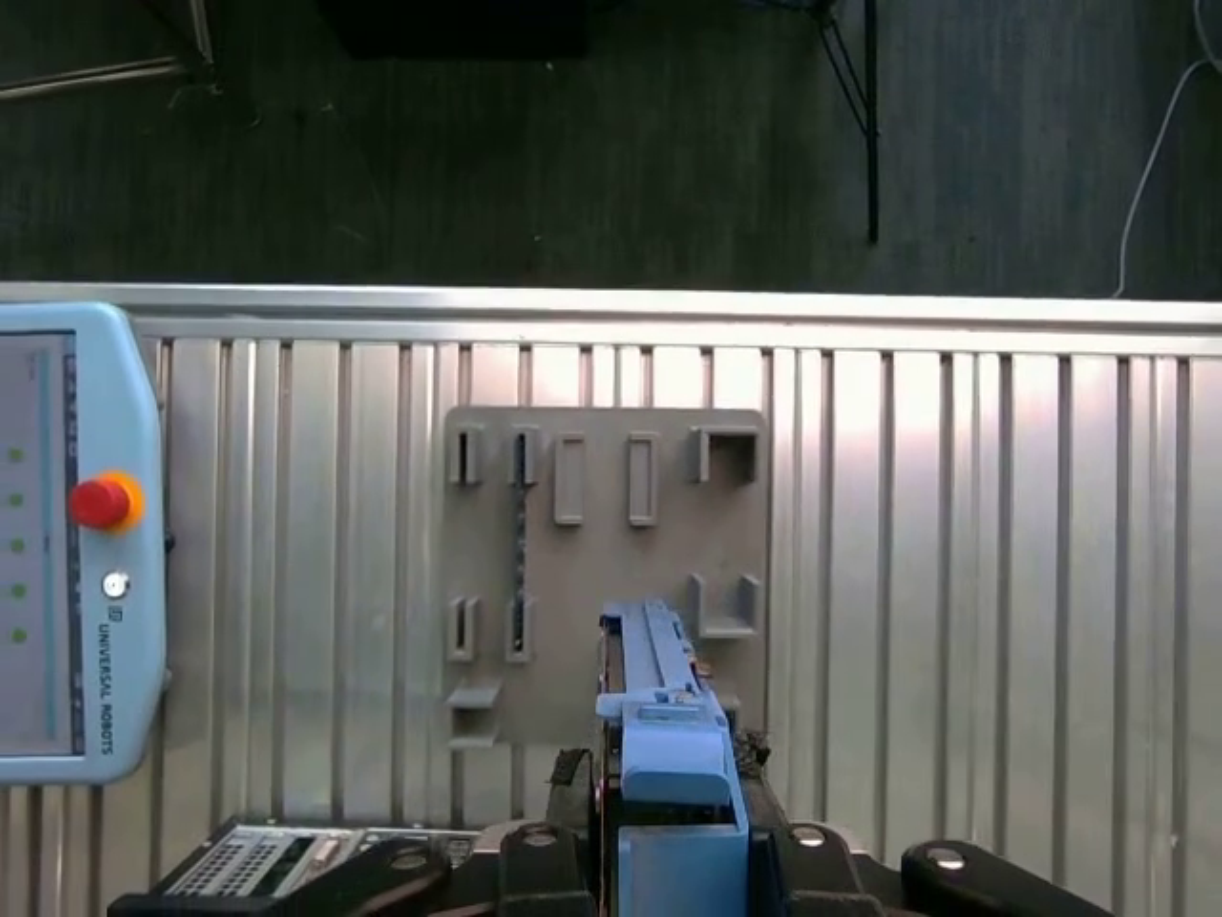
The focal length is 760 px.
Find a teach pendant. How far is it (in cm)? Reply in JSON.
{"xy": [67, 554], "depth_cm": 45.7}
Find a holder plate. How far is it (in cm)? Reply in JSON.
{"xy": [602, 554], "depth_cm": 48.5}
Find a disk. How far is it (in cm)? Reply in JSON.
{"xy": [659, 677], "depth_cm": 18.6}
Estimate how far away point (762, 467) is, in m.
0.49
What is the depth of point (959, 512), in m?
0.50
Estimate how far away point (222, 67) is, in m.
1.31
